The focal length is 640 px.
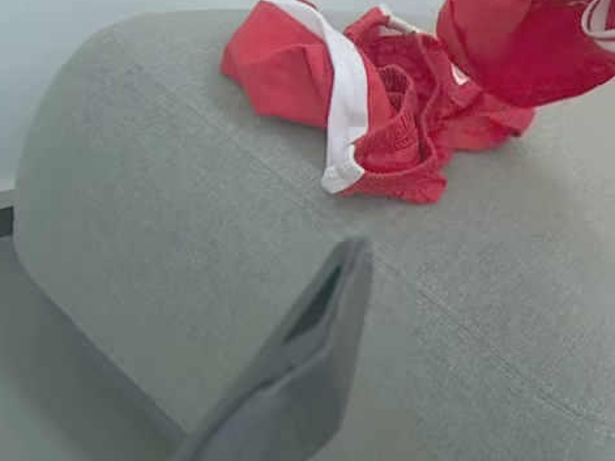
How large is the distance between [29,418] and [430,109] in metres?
0.435

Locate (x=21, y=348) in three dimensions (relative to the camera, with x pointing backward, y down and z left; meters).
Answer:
(-0.665, 0.109, 0.254)

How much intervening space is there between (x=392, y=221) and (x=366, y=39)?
5.64 inches

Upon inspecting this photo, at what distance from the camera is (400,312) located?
39.5 cm

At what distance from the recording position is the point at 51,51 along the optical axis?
0.675 metres

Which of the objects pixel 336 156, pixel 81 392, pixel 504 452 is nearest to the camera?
pixel 504 452

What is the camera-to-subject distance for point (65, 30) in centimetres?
67.0

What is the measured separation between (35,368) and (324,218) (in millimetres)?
363

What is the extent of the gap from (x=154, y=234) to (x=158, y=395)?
12.8 centimetres

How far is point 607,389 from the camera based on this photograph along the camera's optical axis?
35.6 centimetres

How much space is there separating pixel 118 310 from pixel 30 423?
16.3 centimetres

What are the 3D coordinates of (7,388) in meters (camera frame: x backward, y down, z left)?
(-0.632, 0.139, 0.254)

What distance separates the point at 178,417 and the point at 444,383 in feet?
0.754

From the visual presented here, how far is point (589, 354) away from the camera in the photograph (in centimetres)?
36.6

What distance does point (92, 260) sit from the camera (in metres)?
0.533

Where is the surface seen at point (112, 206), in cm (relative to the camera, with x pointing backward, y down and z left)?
(-50.8, -1.7, 13.4)

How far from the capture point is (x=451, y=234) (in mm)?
418

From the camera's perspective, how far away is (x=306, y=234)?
42.8 centimetres

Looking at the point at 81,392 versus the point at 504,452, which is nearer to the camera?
the point at 504,452

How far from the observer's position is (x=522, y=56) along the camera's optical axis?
404 millimetres

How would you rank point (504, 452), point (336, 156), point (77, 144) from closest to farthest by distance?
point (504, 452) < point (336, 156) < point (77, 144)

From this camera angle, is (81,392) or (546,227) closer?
(546,227)

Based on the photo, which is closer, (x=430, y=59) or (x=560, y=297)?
(x=560, y=297)
